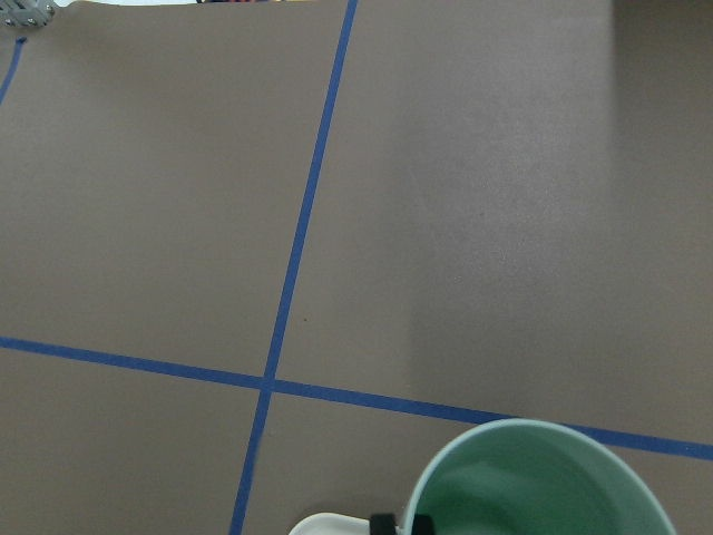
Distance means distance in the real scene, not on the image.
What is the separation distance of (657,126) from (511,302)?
0.198 meters

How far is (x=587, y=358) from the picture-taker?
1.259 feet

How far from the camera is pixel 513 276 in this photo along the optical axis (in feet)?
1.359

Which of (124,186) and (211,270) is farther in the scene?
(124,186)

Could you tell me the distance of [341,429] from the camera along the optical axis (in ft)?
1.315

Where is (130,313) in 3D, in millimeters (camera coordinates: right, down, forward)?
(-206, 44, 469)

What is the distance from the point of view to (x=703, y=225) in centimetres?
39.9

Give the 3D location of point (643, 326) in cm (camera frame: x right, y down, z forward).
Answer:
(21.4, 4.5, 38.4)

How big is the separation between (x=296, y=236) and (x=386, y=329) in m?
0.118

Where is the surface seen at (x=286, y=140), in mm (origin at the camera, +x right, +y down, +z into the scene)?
(-68, -121, 499)

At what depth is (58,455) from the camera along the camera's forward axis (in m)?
0.437

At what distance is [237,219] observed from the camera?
0.481 metres

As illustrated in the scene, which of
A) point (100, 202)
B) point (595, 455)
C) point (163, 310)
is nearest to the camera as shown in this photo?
point (595, 455)

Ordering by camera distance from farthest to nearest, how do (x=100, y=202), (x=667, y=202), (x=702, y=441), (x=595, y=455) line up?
(x=100, y=202), (x=667, y=202), (x=702, y=441), (x=595, y=455)

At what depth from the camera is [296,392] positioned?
0.417 m

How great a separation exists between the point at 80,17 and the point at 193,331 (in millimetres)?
434

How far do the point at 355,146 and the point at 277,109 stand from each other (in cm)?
9.5

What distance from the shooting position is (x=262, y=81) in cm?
52.9

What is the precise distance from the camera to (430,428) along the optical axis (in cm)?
38.9

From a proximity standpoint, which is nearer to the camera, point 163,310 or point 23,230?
point 163,310

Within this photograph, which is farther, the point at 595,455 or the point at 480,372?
the point at 480,372

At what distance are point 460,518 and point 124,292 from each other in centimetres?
36.9

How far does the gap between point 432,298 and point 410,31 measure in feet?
0.910
